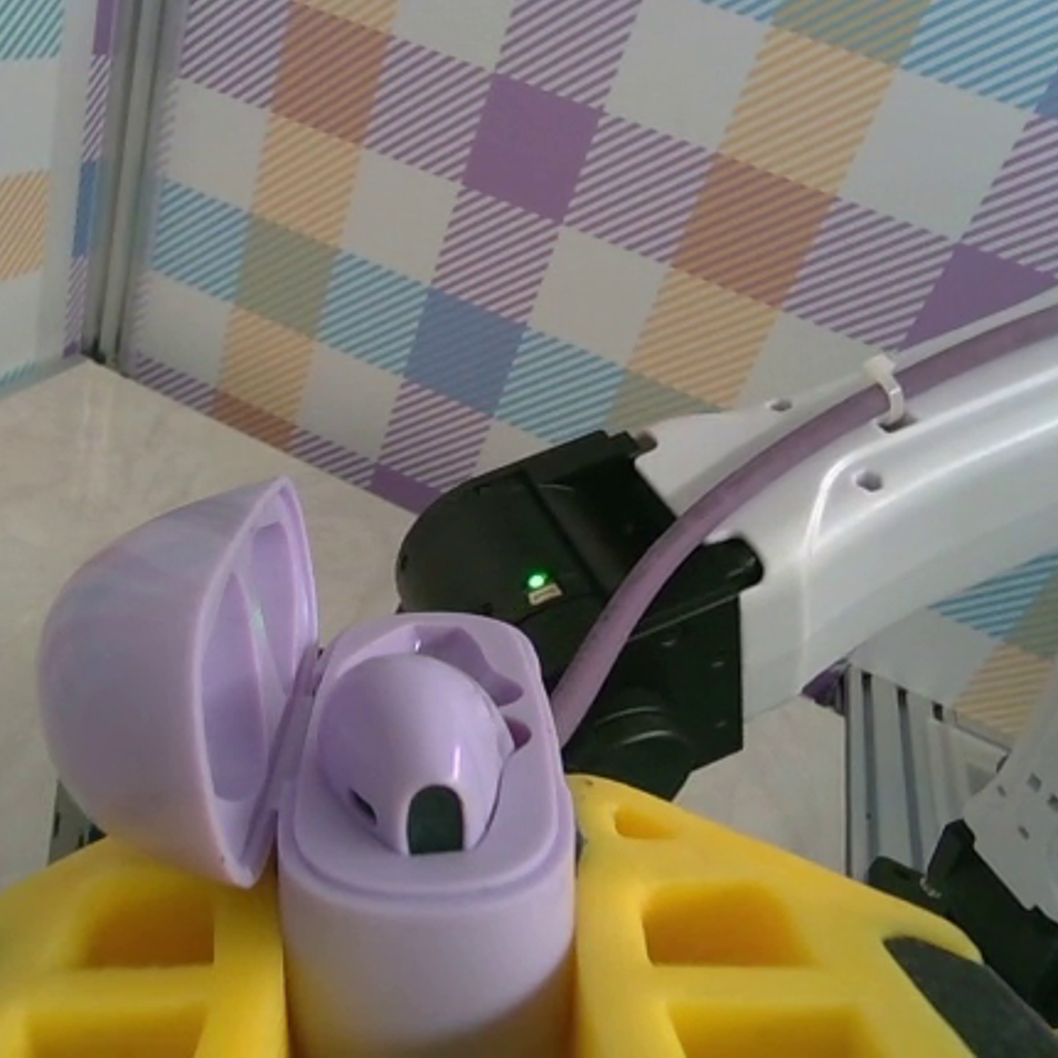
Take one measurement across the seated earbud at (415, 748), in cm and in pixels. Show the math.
Actual size ≈ 1.4 cm
Edges: (415, 655), (415, 852)
Apparent size = 852 - 655 = 197 px
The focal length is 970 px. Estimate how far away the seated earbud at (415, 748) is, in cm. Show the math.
Distance from the camera = focal length × actual size / apparent size = 970 × 1.4 / 197 = 6.9 cm
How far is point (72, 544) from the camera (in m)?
0.661
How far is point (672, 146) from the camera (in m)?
0.702
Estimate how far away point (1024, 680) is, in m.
0.756
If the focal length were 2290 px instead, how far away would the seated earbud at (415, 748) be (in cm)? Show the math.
Distance from the camera = focal length × actual size / apparent size = 2290 × 1.4 / 197 = 16.3 cm
